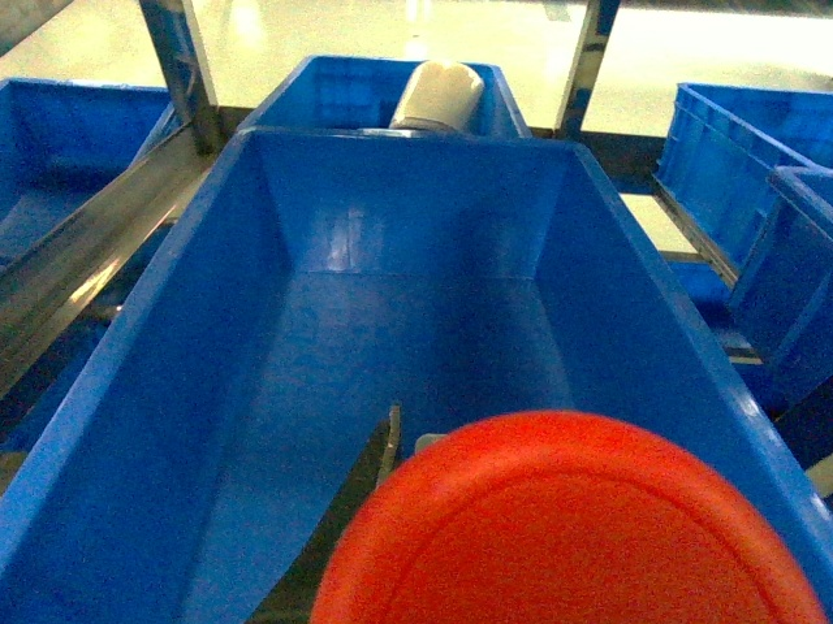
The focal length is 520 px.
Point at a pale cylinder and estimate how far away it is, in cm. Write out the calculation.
Location: (437, 95)
Edge pixels: (403, 94), (479, 97)
Apparent span = √((479 − 403)² + (97 − 94)²) = 76 px
Physical span ≈ 12.2 cm
Distance from the camera = focal length × physical span / apparent span = 520 × 12.2 / 76 = 83.5 cm
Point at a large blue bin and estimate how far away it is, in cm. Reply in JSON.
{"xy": [171, 324], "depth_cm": 33.2}
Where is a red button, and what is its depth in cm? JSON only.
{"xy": [573, 525], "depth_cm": 9.1}
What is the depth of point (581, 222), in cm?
50.1
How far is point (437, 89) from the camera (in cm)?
81.9
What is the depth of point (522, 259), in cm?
61.8
